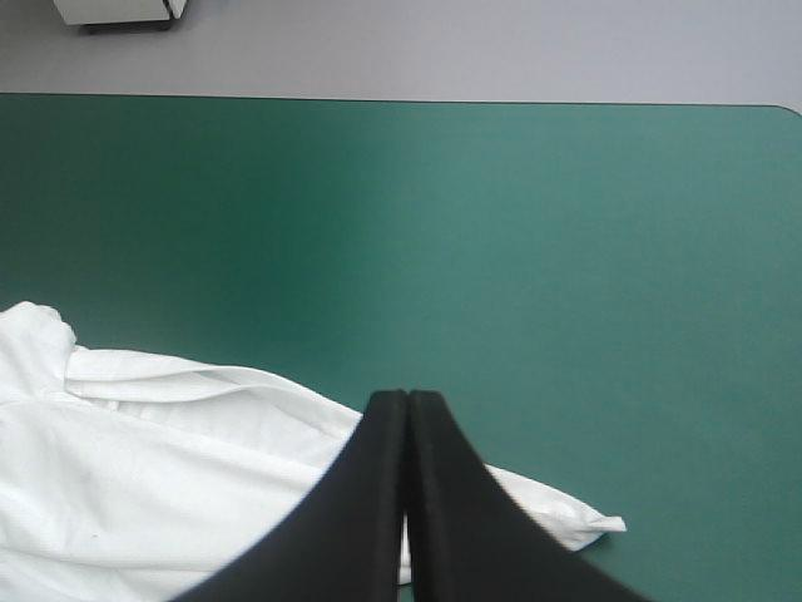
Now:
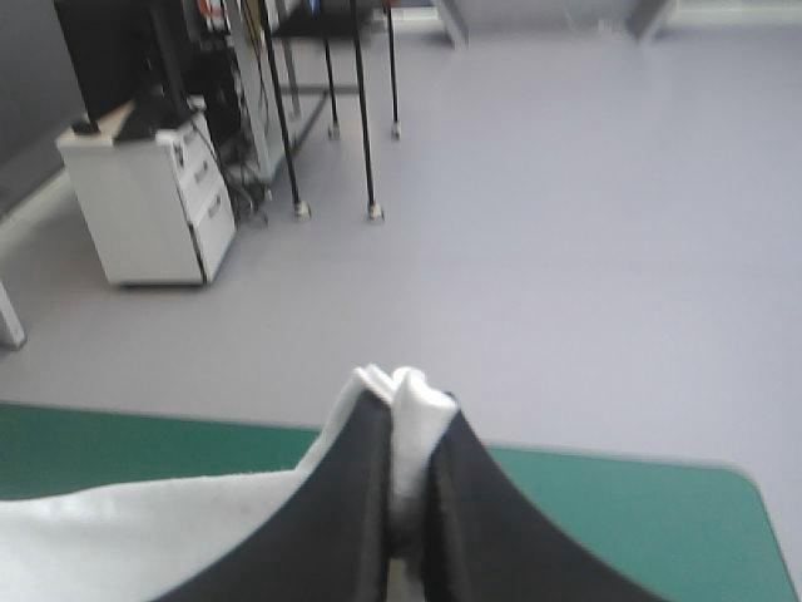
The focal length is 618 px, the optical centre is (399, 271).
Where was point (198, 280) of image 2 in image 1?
[165, 16]
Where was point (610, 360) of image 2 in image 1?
[626, 83]
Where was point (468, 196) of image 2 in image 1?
out of view
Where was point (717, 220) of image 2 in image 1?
out of view
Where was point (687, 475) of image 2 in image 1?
[729, 132]
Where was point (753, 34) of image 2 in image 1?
out of view
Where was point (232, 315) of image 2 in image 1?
[208, 54]
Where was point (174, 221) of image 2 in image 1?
out of view
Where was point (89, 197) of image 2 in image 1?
out of view
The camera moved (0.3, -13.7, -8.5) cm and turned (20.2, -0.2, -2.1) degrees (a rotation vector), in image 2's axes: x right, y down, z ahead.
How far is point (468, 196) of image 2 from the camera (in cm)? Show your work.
In image 1: out of view, so can't triangulate
Depth by eye ~ 274.4 cm
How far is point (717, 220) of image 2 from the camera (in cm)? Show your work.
In image 1: out of view, so can't triangulate
Depth by eye ~ 245.6 cm
